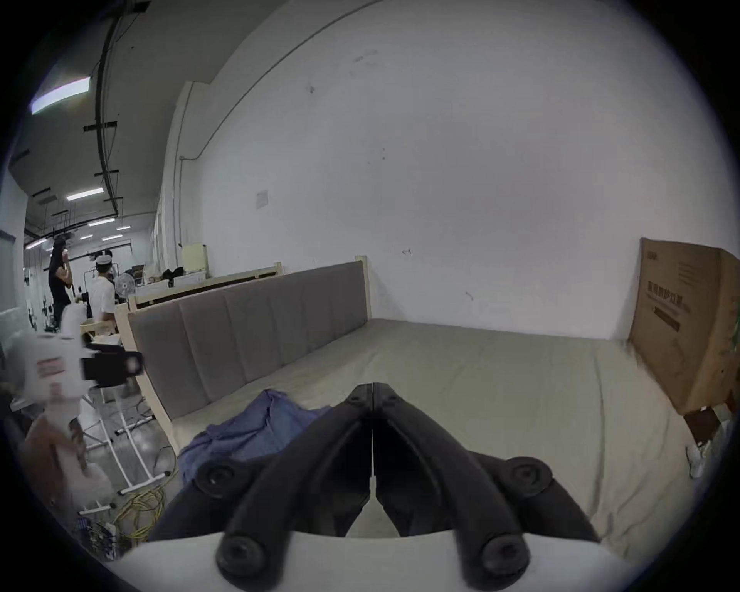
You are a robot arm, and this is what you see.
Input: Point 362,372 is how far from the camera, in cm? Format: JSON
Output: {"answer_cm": 75.0}
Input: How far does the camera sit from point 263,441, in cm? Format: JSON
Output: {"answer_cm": 41.5}
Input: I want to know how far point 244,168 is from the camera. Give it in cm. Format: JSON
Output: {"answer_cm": 185.5}
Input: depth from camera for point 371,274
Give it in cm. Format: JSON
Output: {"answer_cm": 130.4}
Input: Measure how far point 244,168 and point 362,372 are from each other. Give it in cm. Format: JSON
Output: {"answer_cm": 240.3}
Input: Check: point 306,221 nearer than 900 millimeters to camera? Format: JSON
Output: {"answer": false}
